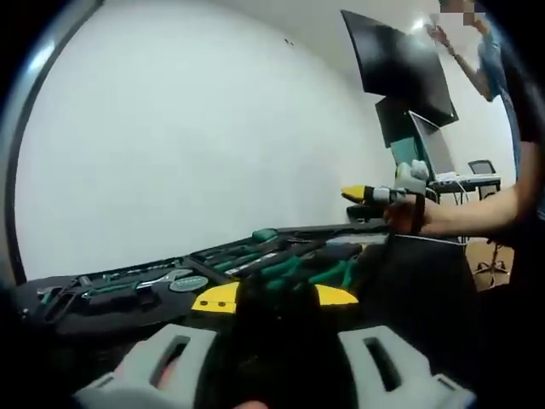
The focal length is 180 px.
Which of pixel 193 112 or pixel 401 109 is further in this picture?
pixel 401 109

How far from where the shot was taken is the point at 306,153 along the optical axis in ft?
3.409

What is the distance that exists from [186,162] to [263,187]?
14.10 inches

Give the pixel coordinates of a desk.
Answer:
(464, 179)

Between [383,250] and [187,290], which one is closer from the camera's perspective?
[187,290]

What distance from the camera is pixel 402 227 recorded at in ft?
0.998

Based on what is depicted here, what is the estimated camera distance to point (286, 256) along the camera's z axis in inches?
11.61

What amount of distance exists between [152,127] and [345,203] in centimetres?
128.7

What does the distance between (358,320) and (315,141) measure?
1172 mm

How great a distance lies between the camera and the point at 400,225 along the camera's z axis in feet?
1.013

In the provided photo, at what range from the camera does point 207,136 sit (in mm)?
650

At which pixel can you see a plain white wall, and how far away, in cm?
(196, 128), 61.7 cm

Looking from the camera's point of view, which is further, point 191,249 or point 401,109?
point 401,109

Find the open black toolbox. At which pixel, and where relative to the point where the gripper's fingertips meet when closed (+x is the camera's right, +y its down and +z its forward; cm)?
(170, 285), offset (-13.5, 5.6, 6.4)

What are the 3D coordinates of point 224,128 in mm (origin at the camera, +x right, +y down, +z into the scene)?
(-222, -324, 702)

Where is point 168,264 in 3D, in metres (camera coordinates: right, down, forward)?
(-0.222, 0.124, 0.308)

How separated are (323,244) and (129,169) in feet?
2.016

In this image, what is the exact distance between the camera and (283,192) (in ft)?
2.936

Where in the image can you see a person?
[494,60]

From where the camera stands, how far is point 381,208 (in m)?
0.320

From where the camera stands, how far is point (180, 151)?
0.572 metres
